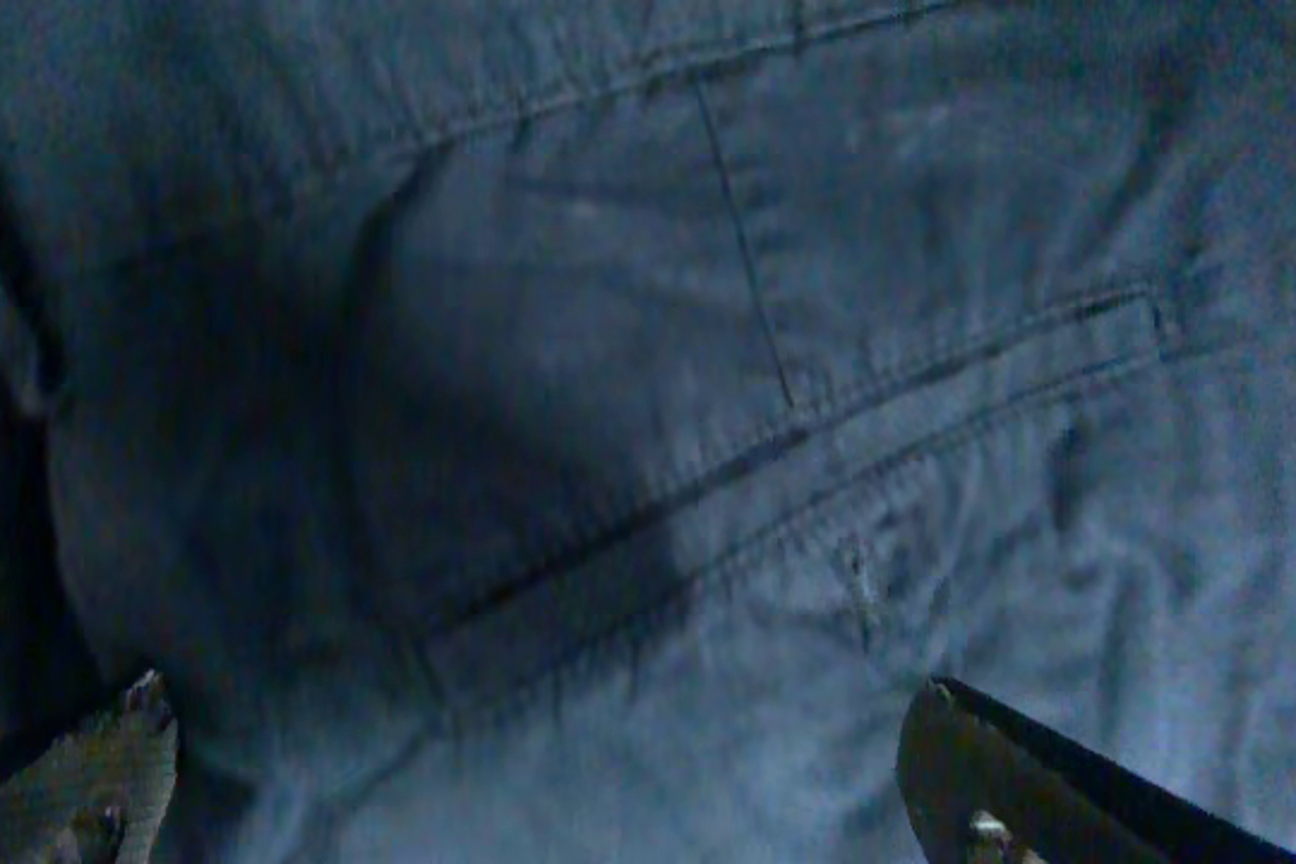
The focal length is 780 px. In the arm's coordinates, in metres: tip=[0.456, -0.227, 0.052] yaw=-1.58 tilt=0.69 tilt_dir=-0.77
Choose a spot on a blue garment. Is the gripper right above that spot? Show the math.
Blue garment: at (740, 361)
Going straight down, the gripper lands at: (455, 669)
Offset right in the image ≈ 0.045 m
Offset up in the image ≈ 0.048 m
Image right, in the arm's axes = (cos(yaw), sin(yaw)) = (cos(-1.58), sin(-1.58)) = (-0.009, -1.000)
Image up, in the arm's axes = (-sin(yaw), cos(yaw)) = (1.000, -0.009)
Move = offset right · image right + offset up · image up = 0.045 · (-0.009, -1.000) + 0.048 · (1.000, -0.009) = (0.048, -0.045) m
New position = tip + move = (0.456, -0.227) + (0.048, -0.045) = (0.504, -0.272) m
Distance to move = √(0.048² + (-0.045)²) = 0.066 m
Lined up (within 0.02 m)? 0.066 ≥ 0.02, so no
